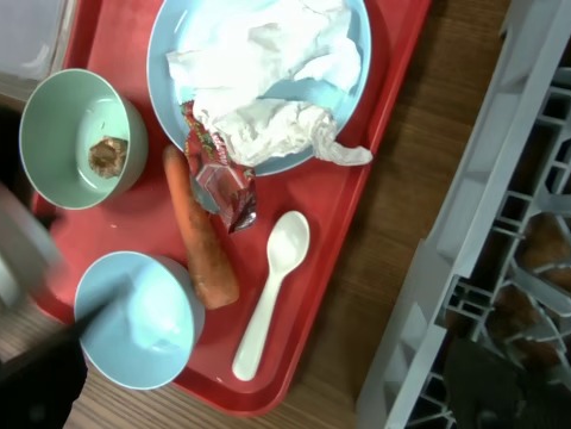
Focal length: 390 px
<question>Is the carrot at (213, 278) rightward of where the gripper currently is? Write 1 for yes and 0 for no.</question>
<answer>0</answer>
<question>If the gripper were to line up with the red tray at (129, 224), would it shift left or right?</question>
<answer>left</answer>
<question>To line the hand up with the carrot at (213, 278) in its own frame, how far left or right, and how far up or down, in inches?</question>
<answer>1.6 inches left and 4.1 inches down</answer>
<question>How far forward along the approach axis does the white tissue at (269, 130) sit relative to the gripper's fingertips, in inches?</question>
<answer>~8.5 inches</answer>
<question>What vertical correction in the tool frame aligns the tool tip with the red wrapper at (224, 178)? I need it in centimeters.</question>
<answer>3.0 centimeters down</answer>
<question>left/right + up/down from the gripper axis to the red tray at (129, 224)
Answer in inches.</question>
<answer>5.1 inches left and 3.7 inches down</answer>
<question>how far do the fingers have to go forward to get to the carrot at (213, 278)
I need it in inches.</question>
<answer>~7.5 inches</answer>
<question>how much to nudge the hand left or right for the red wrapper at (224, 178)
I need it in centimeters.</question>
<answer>3.1 centimeters left</answer>
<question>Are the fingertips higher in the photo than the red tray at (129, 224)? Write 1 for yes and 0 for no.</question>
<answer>0</answer>
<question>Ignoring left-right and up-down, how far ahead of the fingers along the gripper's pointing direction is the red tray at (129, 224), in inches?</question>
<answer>~10.3 inches</answer>
